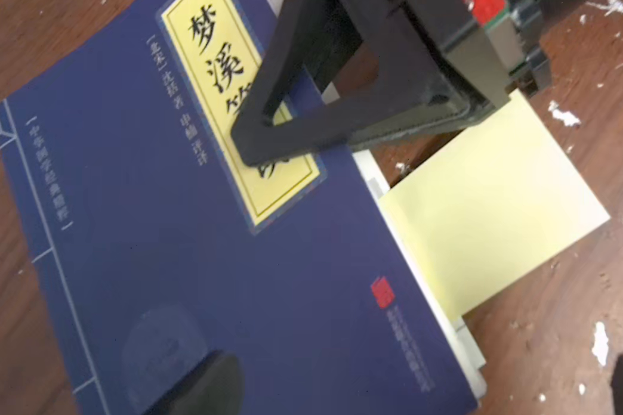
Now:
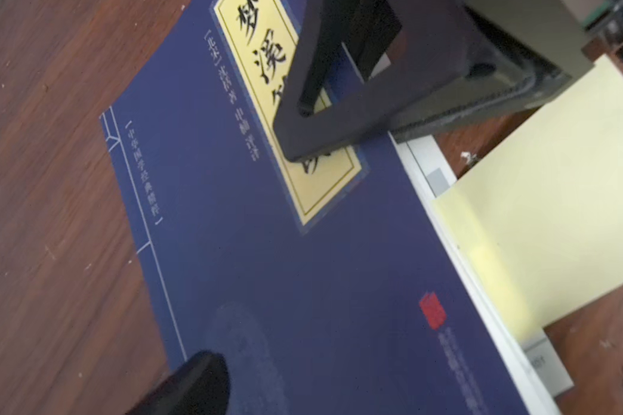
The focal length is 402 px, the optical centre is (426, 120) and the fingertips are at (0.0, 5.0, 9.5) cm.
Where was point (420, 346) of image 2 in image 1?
[369, 324]
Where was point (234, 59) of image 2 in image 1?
[183, 66]
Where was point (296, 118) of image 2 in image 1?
[259, 127]
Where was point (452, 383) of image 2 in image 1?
[397, 351]
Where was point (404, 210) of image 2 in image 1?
[359, 211]
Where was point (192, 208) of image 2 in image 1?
[111, 209]
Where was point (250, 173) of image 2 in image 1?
[195, 176]
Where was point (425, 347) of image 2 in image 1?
[373, 324]
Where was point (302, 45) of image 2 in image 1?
[268, 62]
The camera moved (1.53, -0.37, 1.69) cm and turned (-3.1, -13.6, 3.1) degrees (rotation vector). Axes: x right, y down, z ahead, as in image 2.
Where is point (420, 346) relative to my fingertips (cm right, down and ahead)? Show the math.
Match in image 1: (369, 324)
Lens distortion: small
Corrected for the turn = (369, 324) rotated by (3.1, 13.6, -3.1) degrees = (475, 297)
Disparity in x = 475 − 420 = 55 px
Pixels from centre = 475 − 426 = 49 px
Depth = (focal length × move right − pixels from centre × move ahead) / disparity = (402 × 1.53 − 49 × 1.69) / 55 = (615.06 − 82.81) / 55 = 532.25 / 55 = 9.7 cm
Right of the camera ≈ -0.1 cm
Down from the camera ≈ 5.1 cm
From the fingertips = (right, down, depth) − fingertips = (-0.1, 5.1, 9.7) − (0.0, 5.0, 9.5) = (-0.1, 0.1, 0.2) cm
Between the fingers? yes
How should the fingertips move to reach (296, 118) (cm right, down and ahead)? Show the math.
Match in image 1: (259, 127)
Lens distortion: small
Corrected for the turn = (259, 127) rotated by (3.1, 13.6, -3.1) degrees = (363, 111)
Disparity in x = 363 − 296 = 67 px
Pixels from centre = 363 − 426 = -63 px
Depth = (focal length × move right − pixels from centre × move ahead) / disparity = (402 × 1.53 − (-63) × 1.69) / 67 = (615.06 − (-106.47)) / 67 = 721.53 / 67 = 10.8 cm
Right of the camera = (x − centre x) × depth / focal length = (296 − 426) × 10.8 / 402 = -3.5 cm
Down from the camera = (y − centre y) × depth / focal length = (118 − 120) × 10.8 / 402 = -0.1 cm
From the fingertips = (right, down, depth) − fingertips = (-3.5, -0.1, 10.8) − (0.0, 5.0, 9.5) = (-3.5, -5.1, 1.3) cm
Between the fingers? no
